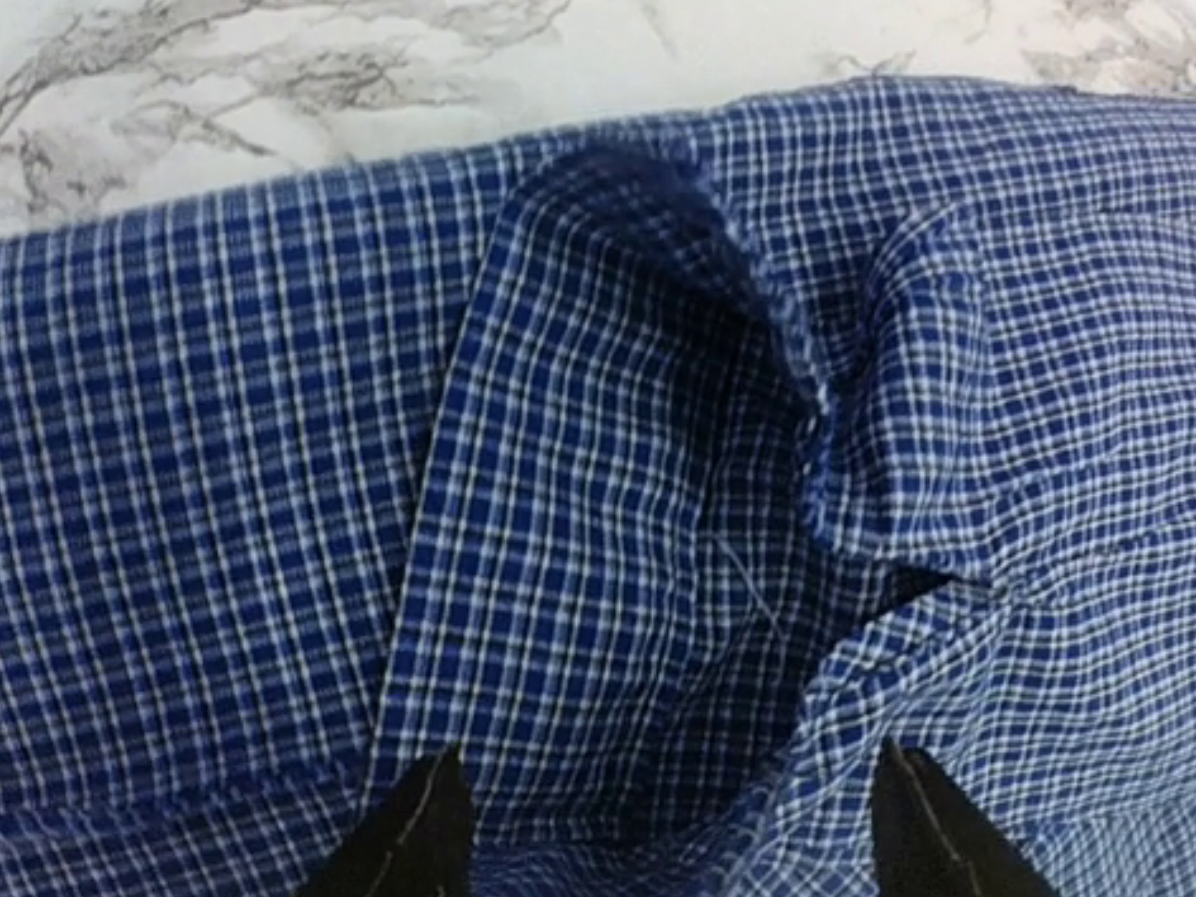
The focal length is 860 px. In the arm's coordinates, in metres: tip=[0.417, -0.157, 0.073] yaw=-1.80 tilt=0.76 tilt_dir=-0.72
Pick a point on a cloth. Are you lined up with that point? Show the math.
Cloth: pixel (662, 462)
Going straight down, the gripper lands at: (552, 716)
Gap right in the picture ≈ 0.022 m
Gap up in the picture ≈ 0.046 m
Picture right, in the arm's axes = (cos(yaw), sin(yaw)) = (cos(-1.80), sin(-1.80)) = (-0.227, -0.974)
Picture up, in the arm's axes = (-sin(yaw), cos(yaw)) = (0.974, -0.227)
Move = gap right * picture right + gap up * picture up = 0.022 * (-0.227, -0.974) + 0.046 * (0.974, -0.227) = (0.040, -0.032) m
Target = tip + move = (0.417, -0.157) + (0.040, -0.032) = (0.457, -0.189) m
Distance to move = sqrt(0.040^2 + (-0.032)^2) = 0.051 m
Lined up (within 0.02 m)? 0.051 >= 0.02, so no
